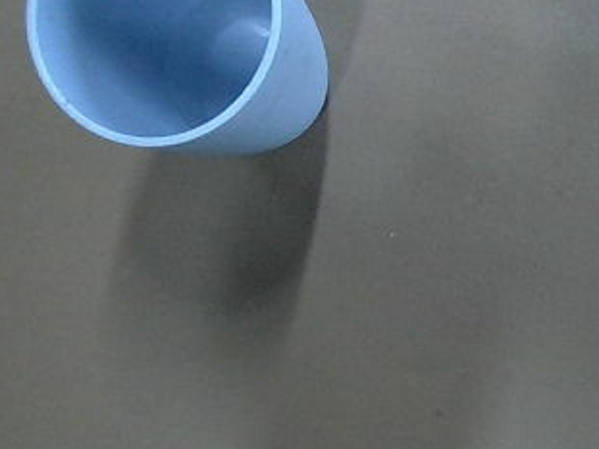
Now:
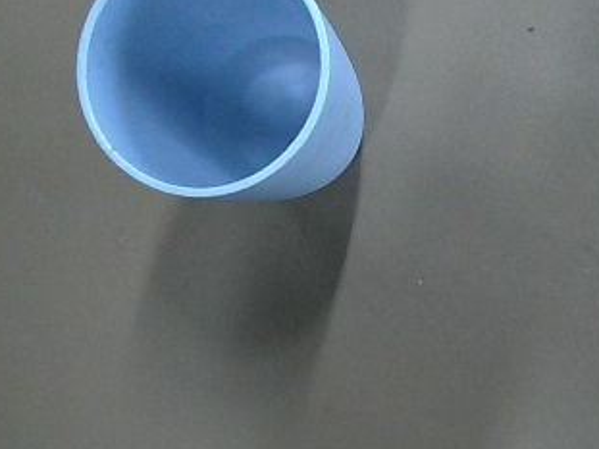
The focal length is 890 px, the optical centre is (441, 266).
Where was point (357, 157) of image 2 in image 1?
[324, 110]
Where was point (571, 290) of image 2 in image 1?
[544, 236]
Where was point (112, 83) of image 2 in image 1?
[65, 37]
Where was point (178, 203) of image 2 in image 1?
[143, 162]
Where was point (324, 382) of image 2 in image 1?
[300, 339]
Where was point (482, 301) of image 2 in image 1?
[455, 251]
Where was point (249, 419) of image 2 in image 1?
[227, 379]
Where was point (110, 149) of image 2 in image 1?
[64, 101]
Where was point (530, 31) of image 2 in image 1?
out of view
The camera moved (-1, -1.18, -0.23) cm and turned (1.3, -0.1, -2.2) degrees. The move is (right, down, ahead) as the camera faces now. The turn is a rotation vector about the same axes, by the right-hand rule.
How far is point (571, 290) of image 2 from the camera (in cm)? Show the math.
Match in image 1: (544, 236)
Lens distortion: small
Without the rotation = (544, 236) rotated by (-1.3, 0.1, 2.2) degrees = (546, 260)
Parallax in y = 260 - 290 = -30 px
Pixels from centre = 260 - 266 = -6 px
Depth = (focal length * move down - pixels from centre * move ahead) / parallax = (890 * (-1.18) - (-6) * (-0.23)) / (-30) = (-1050.2 - 1.38) / (-30) = -1051.58 / (-30) = 35.1 cm
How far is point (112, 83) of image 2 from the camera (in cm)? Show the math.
Match in image 1: (65, 37)
Lens distortion: small
Without the rotation = (65, 37) rotated by (-1.3, 0.1, 2.2) degrees = (78, 44)
Parallax in y = 44 - 83 = -39 px
Pixels from centre = 44 - 266 = -222 px
Depth = (focal length * move down - pixels from centre * move ahead) / parallax = (890 * (-1.18) - (-222) * (-0.23)) / (-39) = (-1050.2 - 51.06) / (-39) = -1101.26 / (-39) = 28.2 cm
